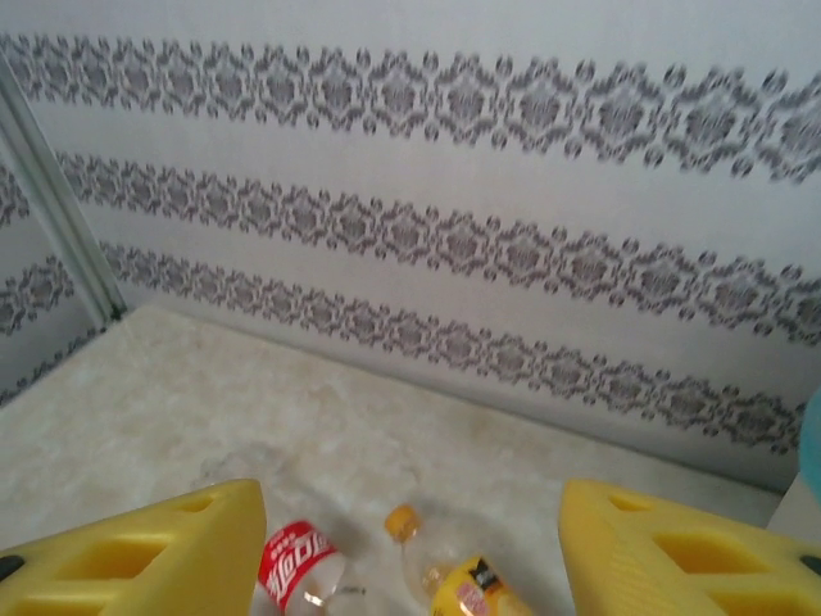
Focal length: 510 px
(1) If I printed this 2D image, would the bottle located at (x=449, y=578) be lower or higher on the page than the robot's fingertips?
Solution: Lower
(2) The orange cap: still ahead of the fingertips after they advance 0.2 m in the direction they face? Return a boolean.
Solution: True
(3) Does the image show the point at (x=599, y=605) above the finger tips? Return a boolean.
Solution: False
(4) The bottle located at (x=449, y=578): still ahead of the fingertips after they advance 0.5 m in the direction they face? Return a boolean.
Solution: False
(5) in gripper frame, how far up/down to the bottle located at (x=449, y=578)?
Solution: Down: 0.278 m
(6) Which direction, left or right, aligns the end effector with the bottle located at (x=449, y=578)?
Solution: Right
